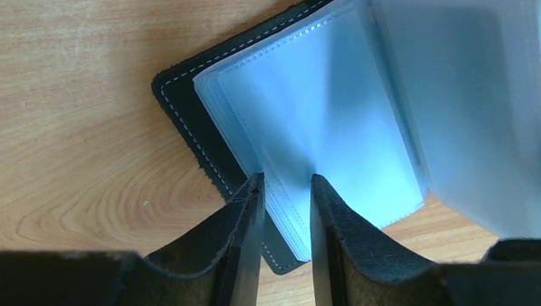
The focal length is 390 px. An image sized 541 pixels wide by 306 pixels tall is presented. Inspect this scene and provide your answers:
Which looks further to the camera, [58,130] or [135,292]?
[58,130]

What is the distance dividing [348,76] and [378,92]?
14 mm

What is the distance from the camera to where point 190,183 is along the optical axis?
15.0cm

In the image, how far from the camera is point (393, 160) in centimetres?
15.7

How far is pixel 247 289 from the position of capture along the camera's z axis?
0.088m

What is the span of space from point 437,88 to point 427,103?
11 millimetres

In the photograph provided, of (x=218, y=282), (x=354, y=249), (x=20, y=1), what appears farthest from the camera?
(x=20, y=1)

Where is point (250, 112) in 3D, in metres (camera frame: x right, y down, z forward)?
(-0.007, -0.014, 0.135)

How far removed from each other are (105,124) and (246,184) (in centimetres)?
5.2

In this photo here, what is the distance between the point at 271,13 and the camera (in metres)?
0.131

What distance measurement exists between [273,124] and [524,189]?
0.082m

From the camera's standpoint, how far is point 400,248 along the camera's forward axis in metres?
0.080

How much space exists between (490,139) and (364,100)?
0.150 ft

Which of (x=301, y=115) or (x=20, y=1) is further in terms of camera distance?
(x=301, y=115)

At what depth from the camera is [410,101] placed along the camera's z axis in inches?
5.60

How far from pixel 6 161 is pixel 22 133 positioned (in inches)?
0.44

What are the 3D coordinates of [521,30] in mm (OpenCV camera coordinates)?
(59, -29, 86)

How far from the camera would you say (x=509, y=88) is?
0.095 m

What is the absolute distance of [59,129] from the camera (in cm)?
13.0

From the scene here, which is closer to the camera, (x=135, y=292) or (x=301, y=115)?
(x=135, y=292)

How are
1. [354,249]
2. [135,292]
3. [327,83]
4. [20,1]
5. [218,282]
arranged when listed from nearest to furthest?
[135,292] < [218,282] < [354,249] < [20,1] < [327,83]

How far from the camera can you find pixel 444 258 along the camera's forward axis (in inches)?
8.16

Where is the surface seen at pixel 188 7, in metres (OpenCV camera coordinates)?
(-0.026, -0.047, 0.124)
